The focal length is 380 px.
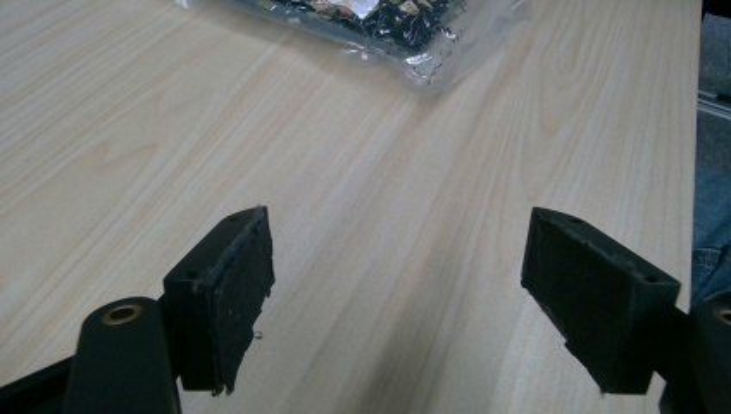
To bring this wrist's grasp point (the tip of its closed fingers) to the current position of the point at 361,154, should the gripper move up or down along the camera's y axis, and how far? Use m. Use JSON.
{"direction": "up", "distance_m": 0.033}

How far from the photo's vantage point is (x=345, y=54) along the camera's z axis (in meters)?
0.216

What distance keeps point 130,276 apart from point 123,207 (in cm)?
3.4

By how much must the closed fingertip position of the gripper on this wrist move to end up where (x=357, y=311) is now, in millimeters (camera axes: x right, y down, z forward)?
(-13, 32, 28)

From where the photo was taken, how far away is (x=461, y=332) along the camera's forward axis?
0.139 m

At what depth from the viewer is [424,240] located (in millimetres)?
157

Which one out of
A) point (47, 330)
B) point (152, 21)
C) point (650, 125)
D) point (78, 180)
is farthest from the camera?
point (152, 21)

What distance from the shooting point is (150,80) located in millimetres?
201

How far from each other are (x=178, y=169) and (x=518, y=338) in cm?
16.1

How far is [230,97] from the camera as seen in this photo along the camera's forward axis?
19.7cm

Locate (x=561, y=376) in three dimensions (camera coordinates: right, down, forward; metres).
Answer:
(0.069, 0.060, 0.132)

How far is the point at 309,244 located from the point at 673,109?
0.207 meters

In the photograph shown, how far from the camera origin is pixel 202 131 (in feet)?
0.604

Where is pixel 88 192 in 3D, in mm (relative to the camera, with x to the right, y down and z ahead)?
(-123, -7, 165)

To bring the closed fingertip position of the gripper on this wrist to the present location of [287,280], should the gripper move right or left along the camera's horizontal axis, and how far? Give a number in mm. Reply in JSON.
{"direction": "left", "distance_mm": 40}

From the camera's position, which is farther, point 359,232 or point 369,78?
point 369,78

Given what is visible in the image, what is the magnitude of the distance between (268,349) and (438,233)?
8.1 centimetres

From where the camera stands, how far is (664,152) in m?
0.186

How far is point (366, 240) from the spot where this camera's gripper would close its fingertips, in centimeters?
4.5

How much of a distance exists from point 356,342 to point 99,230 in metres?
0.117

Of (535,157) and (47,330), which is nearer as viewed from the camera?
(47,330)

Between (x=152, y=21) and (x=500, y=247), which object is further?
(x=152, y=21)

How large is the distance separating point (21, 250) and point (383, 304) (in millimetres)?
147

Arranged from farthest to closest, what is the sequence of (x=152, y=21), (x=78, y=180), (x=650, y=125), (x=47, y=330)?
(x=152, y=21) > (x=650, y=125) > (x=78, y=180) > (x=47, y=330)

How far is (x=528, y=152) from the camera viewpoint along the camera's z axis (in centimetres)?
18.3

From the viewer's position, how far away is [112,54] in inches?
8.31

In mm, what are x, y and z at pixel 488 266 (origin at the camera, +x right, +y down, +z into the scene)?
(50, 24, 152)
